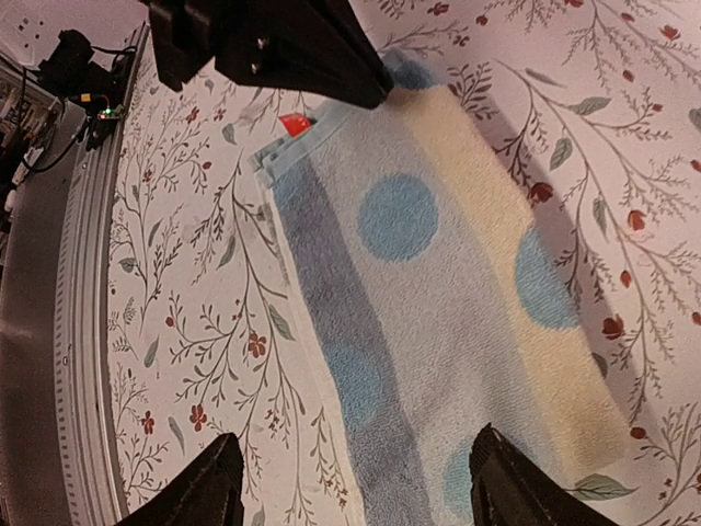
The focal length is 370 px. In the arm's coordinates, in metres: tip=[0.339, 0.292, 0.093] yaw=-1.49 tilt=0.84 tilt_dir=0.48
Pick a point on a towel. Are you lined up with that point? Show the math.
Towel: at (436, 312)
Where the gripper would land, going straight down: (421, 420)
Gap right in the image ~ 0.010 m
Gap up in the image ~ 0.049 m
Image right, in the arm's axes = (cos(yaw), sin(yaw)) = (cos(-1.49), sin(-1.49)) = (0.081, -0.997)
Image up, in the arm's axes = (-sin(yaw), cos(yaw)) = (0.997, 0.081)
Move = gap right * image right + gap up * image up = 0.010 * (0.081, -0.997) + 0.049 * (0.997, 0.081) = (0.050, -0.006) m
Goal = tip + move = (0.339, 0.292) + (0.050, -0.006) = (0.389, 0.286) m
Length of the move = sqrt(0.050**2 + (-0.006)**2) = 0.050 m
Lined up (within 0.02 m)? 0.050 >= 0.02, so no
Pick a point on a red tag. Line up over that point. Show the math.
Red tag: at (296, 123)
Where the gripper would land, going straight down: (421, 420)
Gap right in the image ~ -0.069 m
Gap up in the image ~ 0.182 m
Image right, in the arm's axes = (cos(yaw), sin(yaw)) = (cos(-1.49), sin(-1.49)) = (0.081, -0.997)
Image up, in the arm's axes = (-sin(yaw), cos(yaw)) = (0.997, 0.081)
Move = gap right * image right + gap up * image up = -0.069 * (0.081, -0.997) + 0.182 * (0.997, 0.081) = (0.176, 0.084) m
Goal = tip + move = (0.339, 0.292) + (0.176, 0.084) = (0.515, 0.376) m
Length of the move = sqrt(0.176**2 + 0.084**2) = 0.195 m
Already lined up (within 0.02 m)? 0.195 >= 0.02, so no
